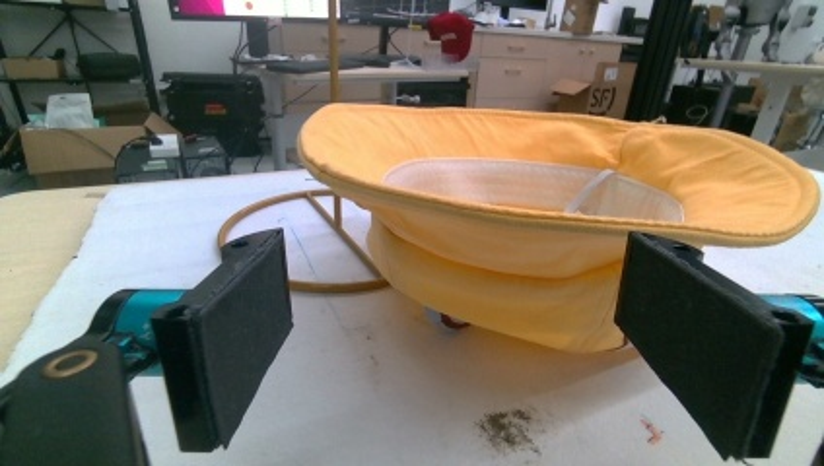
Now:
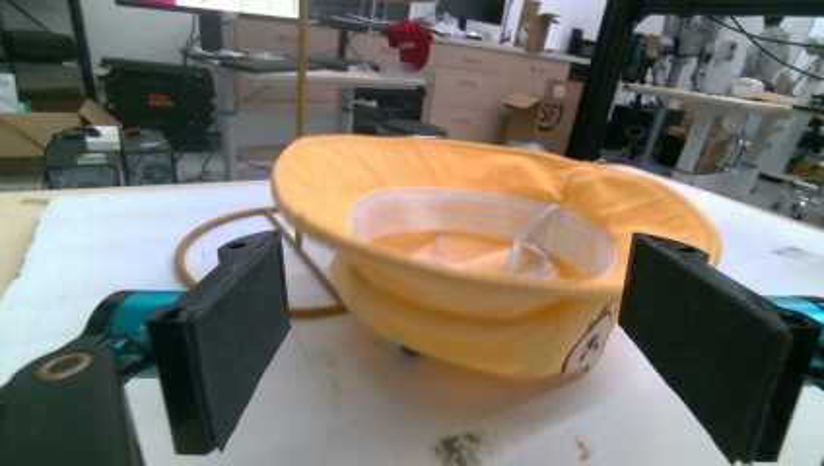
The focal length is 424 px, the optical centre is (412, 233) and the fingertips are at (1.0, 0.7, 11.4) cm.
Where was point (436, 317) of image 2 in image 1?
[478, 276]
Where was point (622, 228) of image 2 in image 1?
[690, 186]
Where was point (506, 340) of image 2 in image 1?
[558, 302]
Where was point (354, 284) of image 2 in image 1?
[387, 246]
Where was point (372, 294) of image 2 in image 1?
[405, 254]
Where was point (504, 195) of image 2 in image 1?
[551, 163]
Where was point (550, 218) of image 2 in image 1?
[605, 184]
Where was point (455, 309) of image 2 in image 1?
[499, 265]
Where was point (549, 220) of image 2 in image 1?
[603, 187]
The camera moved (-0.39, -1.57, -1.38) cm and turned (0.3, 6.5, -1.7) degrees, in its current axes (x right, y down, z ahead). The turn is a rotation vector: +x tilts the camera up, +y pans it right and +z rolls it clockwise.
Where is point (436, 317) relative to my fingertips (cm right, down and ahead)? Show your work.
Same point in image 1: (478, 276)
Lens distortion: small
With the camera's turn undone = (478, 276) rotated by (-0.3, -6.5, 1.7) degrees = (428, 279)
Shift in y = 279 - 317 = -38 px
Pixels from centre = 279 - 233 = 46 px
Depth = (focal length * move down - pixels from centre * move ahead) / shift = (424 * (-1.57) - 46 * (-1.38)) / (-38) = (-665.68 - (-63.48)) / (-38) = -602.2 / (-38) = 15.8 cm
Right of the camera = (x - centre x) * depth / focal length = (436 - 412) * 15.8 / 424 = 0.9 cm
Down from the camera = (y - centre y) * depth / focal length = (317 - 233) * 15.8 / 424 = 3.1 cm
From the fingertips = (right, down, depth) - fingertips = (0.9, 3.1, 15.8) - (1.0, 0.7, 11.4) = (-0.1, 2.4, 4.4) cm
Would the fingertips close on that exact spot? no
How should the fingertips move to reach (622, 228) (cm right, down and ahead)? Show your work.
Same point in image 1: (690, 186)
Lens distortion: small
With the camera's turn undone = (690, 186) rotated by (-0.3, -6.5, 1.7) degrees = (627, 198)
Shift in y = 198 - 228 = -30 px
Pixels from centre = 198 - 233 = -35 px
Depth = (focal length * move down - pixels from centre * move ahead) / shift = (424 * (-1.57) - (-35) * (-1.38)) / (-30) = (-665.68 - 48.3) / (-30) = -713.98 / (-30) = 23.8 cm
Right of the camera = (x - centre x) * depth / focal length = (622 - 412) * 23.8 / 424 = 11.8 cm
Down from the camera = (y - centre y) * depth / focal length = (228 - 233) * 23.8 / 424 = -0.3 cm
From the fingertips = (right, down, depth) - fingertips = (11.8, -0.3, 23.8) - (1.0, 0.7, 11.4) = (10.8, -1.0, 12.4) cm
Would the fingertips close on that exact spot? no
